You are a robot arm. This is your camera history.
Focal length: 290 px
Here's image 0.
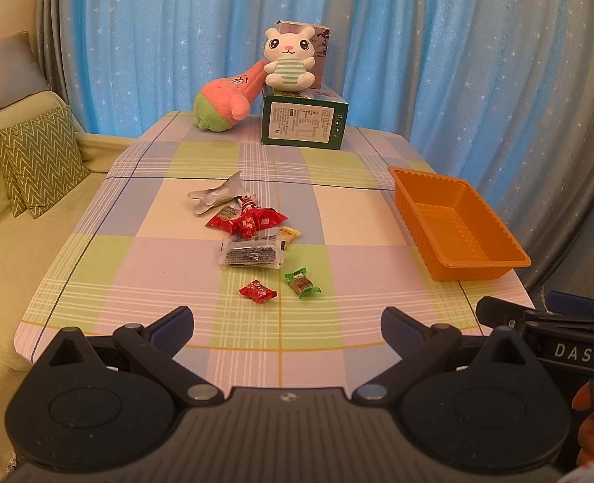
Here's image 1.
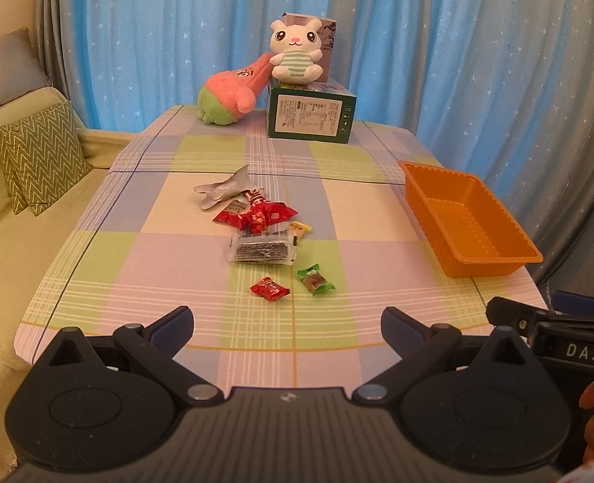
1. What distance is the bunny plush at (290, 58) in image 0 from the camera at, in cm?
That's 59.4 centimeters.
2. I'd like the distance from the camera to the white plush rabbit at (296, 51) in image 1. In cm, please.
57.4 centimeters from the camera.
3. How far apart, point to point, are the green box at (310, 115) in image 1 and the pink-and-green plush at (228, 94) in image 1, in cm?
21.1 centimeters or so.
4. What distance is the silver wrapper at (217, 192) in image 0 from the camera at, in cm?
47.5 centimeters or so.
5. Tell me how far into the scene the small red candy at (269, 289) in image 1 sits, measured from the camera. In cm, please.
Around 32.7 centimeters.
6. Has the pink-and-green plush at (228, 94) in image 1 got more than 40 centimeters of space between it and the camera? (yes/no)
Yes
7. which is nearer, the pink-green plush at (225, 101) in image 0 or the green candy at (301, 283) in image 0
That's the green candy.
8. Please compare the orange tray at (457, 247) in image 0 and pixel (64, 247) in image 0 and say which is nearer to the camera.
It's pixel (64, 247) in image 0.
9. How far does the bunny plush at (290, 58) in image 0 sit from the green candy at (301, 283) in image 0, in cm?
Estimated: 53.8 centimeters.
